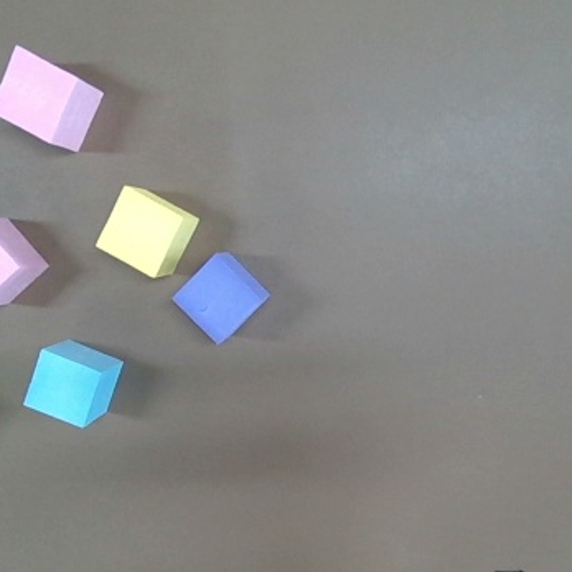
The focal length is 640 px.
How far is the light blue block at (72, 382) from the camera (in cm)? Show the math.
Actual size ~ 7.6 cm
Edges: (35, 369), (112, 396)
Size in pixels = sqrt((112 - 35)**2 + (396 - 369)**2) = 82 px
Distance = focal length * actual size / size in pixels = 640 * 7.6 / 82 = 59.3 cm
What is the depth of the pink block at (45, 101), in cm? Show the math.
Actual size ~ 6.1 cm
Edges: (30, 131), (62, 69)
Size in pixels = sqrt((62 - 30)**2 + (131 - 69)**2) = 70 px
Distance = focal length * actual size / size in pixels = 640 * 6.1 / 70 = 55.8 cm
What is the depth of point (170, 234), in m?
0.573
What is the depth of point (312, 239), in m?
0.630
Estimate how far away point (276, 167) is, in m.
0.619
